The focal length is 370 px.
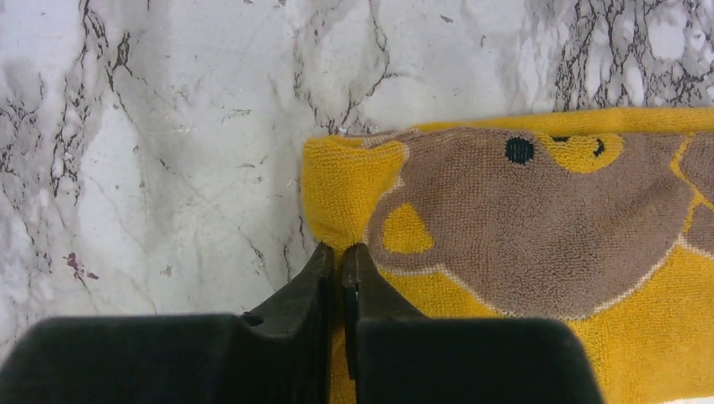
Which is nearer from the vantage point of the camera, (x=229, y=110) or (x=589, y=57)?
(x=229, y=110)

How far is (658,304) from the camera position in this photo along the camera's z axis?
0.520 feet

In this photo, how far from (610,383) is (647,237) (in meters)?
0.066

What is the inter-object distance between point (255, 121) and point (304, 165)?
0.032 m

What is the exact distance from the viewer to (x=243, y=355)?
0.036 m

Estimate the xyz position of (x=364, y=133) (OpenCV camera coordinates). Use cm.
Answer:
(0.2, -3.1, 15.9)

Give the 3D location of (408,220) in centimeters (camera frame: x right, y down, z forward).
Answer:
(2.0, 0.7, 15.1)

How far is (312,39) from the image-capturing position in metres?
0.159

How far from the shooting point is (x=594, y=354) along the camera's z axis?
15.6 centimetres

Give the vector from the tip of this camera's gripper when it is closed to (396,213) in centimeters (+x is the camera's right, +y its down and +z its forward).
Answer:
(2.2, -1.5, 0.1)

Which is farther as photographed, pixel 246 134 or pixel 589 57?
pixel 589 57

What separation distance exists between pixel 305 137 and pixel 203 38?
6.0 cm

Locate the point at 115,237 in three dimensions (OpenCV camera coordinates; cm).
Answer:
(-9.7, 1.3, 14.3)

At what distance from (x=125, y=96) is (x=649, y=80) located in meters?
0.244

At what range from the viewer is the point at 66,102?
0.144 m

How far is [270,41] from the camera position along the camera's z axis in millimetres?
156

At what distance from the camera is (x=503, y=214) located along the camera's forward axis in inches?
6.03

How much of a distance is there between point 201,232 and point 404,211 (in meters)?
0.083

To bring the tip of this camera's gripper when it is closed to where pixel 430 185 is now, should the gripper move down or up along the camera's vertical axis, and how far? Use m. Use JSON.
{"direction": "up", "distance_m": 0.026}

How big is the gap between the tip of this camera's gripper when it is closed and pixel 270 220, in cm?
3.3

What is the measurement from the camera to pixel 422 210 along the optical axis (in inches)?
5.96

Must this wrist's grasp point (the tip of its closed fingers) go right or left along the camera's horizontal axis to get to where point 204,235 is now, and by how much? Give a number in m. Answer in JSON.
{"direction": "left", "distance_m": 0.056}

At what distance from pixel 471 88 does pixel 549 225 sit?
70 mm

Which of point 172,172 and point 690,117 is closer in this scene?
point 172,172

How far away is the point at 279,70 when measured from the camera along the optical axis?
6.14 inches
